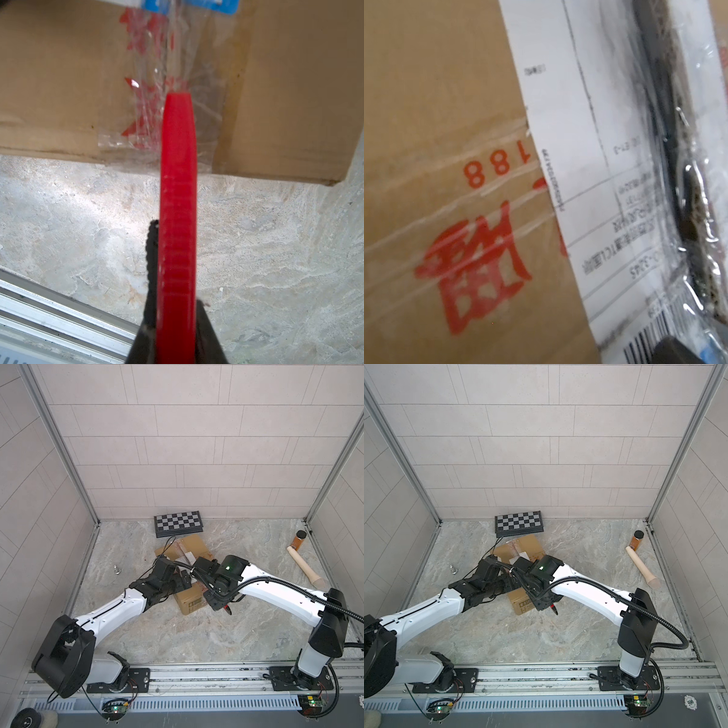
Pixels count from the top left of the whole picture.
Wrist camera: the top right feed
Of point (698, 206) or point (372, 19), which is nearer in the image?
point (372, 19)

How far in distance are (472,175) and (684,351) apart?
71 millimetres

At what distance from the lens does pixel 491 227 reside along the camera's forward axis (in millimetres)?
72

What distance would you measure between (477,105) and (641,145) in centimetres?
5.5

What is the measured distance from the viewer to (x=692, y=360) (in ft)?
0.286

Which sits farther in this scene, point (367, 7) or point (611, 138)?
point (611, 138)

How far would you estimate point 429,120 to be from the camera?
0.064 metres

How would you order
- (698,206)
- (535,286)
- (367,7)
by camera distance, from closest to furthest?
(367,7) < (535,286) < (698,206)

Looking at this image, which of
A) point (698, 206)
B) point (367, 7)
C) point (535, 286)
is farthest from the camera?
point (698, 206)

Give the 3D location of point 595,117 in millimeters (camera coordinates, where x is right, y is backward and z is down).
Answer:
(13, -91, -17)

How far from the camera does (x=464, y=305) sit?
6.8cm

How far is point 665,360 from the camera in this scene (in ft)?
0.303

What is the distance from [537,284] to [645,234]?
0.131 ft

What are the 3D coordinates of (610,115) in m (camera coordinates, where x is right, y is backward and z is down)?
(0.017, -0.095, -0.018)

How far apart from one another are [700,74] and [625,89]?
0.030 metres

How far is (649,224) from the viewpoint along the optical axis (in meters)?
0.103

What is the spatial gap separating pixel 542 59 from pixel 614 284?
0.195ft

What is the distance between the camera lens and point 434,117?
64 mm

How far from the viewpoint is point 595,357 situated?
8.7cm

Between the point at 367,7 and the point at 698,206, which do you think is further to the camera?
the point at 698,206

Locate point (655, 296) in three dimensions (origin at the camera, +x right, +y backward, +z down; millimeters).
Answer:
(31, -102, 32)

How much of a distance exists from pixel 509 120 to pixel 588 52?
0.033m

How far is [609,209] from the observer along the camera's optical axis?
93 millimetres
